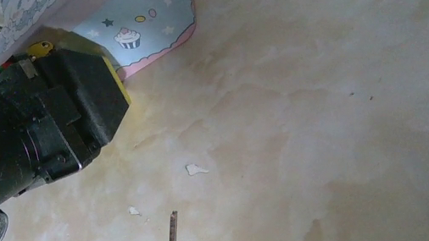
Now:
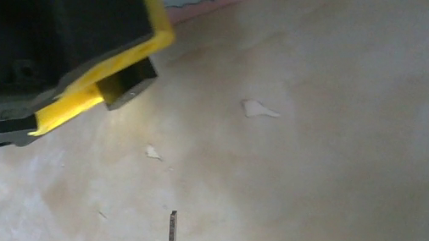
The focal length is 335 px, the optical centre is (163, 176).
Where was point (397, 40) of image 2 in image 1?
[260, 117]
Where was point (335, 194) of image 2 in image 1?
[247, 212]
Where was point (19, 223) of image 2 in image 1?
out of view
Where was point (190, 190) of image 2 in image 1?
[163, 231]
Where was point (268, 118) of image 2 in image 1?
[202, 174]
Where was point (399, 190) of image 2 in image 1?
[278, 202]
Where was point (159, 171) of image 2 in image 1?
[141, 222]
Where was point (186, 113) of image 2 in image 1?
[152, 179]
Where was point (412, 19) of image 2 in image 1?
[265, 105]
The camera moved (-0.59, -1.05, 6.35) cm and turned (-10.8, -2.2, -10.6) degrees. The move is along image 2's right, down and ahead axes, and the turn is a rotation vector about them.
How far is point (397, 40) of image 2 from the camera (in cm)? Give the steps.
In image 1: (260, 117)
Lens distortion: small
With the camera's turn undone = (260, 117) rotated by (10.8, 2.2, 10.6) degrees = (295, 70)
Disparity in x = 295 - 397 = -102 px
Pixels from centre = 295 - 163 = 132 px
Depth = (focal length · move right - pixels from centre · move ahead) / disparity = (335 · (-0.59) - 132 · 6.35) / (-102) = (-197.65 - 838.2) / (-102) = -1035.85 / (-102) = 10.2 cm
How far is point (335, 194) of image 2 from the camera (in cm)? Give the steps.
In image 1: (247, 212)
Lens distortion: small
With the camera's turn undone = (247, 212) rotated by (10.8, 2.2, 10.6) degrees = (258, 165)
Disparity in x = 258 - 335 = -77 px
Pixels from centre = 258 - 163 = 95 px
Depth = (focal length · move right - pixels from centre · move ahead) / disparity = (335 · (-0.59) - 95 · 6.35) / (-77) = (-197.65 - 603.25) / (-77) = -800.9 / (-77) = 10.4 cm
